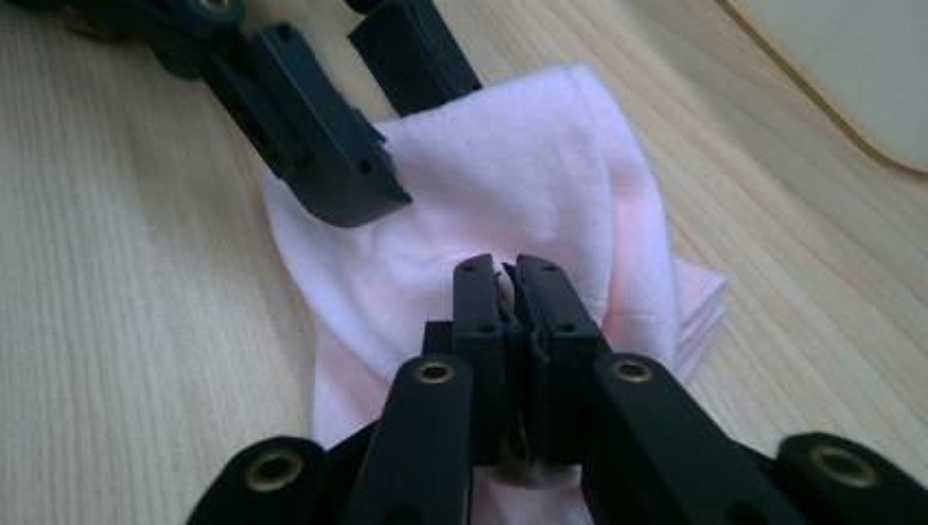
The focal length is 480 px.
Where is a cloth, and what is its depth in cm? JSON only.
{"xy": [526, 165], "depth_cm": 9.2}
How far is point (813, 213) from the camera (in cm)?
14.5
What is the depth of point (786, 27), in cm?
16.7
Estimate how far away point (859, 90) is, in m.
0.15
